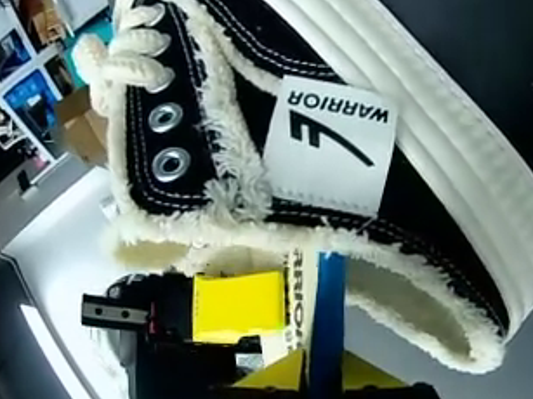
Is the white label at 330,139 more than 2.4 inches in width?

No.

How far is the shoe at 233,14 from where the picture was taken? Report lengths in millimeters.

Maybe 108 millimeters.

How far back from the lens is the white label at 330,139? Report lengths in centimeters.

Depth: 9.2 centimeters.

